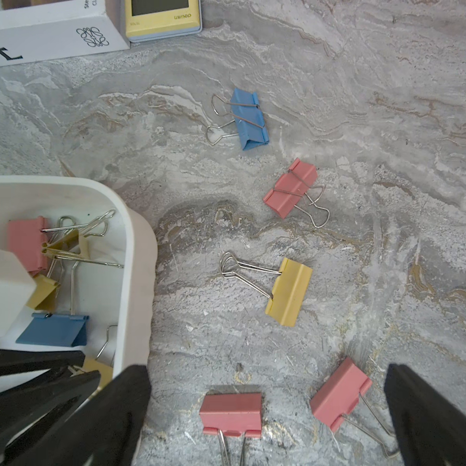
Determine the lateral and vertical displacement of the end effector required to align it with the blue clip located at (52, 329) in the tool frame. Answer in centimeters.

The in-plane displacement from the gripper axis to the blue clip located at (52, 329) amounts to 19.4 cm left and 8.9 cm down.

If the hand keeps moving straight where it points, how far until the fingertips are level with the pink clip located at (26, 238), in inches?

Approximately 5.6 in.

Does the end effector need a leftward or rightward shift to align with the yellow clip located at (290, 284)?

Going by the photo, right.

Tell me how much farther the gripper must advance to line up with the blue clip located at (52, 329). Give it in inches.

4.2 in.

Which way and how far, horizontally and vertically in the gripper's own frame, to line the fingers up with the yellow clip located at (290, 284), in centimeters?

It's 1.7 cm right and 5.2 cm down in the gripper's frame.

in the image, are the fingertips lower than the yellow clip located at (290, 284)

Yes.

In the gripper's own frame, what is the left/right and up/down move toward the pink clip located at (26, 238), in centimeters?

In gripper coordinates, pointing the fingers straight at the pink clip located at (26, 238) calls for a shift of 22.1 cm left and 2.4 cm down.

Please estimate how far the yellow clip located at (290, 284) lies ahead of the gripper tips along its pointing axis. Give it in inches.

I'd say 4.7 in.

